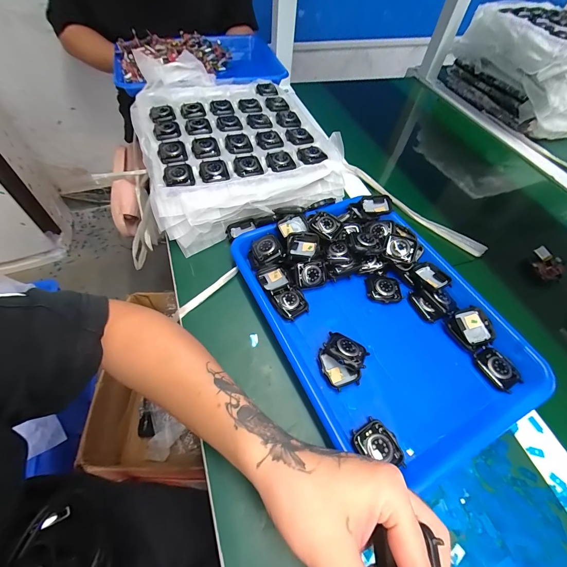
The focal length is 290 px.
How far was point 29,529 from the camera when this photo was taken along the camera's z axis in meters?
0.31

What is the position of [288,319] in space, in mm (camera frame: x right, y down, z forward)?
(6, 44, 349)

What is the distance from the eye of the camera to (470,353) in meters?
0.34

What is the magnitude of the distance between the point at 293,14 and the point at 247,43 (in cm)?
16.2

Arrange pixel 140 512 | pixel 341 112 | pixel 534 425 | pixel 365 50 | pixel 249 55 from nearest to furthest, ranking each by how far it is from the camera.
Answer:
pixel 534 425 < pixel 140 512 < pixel 249 55 < pixel 341 112 < pixel 365 50

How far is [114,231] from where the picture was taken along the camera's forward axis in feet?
4.53

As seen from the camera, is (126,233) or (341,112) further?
(341,112)

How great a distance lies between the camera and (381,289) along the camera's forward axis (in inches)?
14.48

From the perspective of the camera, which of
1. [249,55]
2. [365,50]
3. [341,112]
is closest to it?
[249,55]

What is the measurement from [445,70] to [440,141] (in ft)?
0.58

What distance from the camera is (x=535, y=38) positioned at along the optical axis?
559 mm

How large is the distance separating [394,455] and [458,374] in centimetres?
12.5

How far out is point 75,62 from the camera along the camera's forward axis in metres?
0.97

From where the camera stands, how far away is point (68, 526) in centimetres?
33.8

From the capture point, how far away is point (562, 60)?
533mm

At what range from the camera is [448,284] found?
0.36 m

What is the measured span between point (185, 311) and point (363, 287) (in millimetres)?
227

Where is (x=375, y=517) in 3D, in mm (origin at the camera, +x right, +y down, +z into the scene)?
(53, 136, 167)

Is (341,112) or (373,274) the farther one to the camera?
(341,112)

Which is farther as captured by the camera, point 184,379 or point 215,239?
point 215,239

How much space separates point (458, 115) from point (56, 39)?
1280mm

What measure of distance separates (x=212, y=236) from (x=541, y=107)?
698 millimetres

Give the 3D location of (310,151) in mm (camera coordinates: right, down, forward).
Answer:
(40, -194, 423)
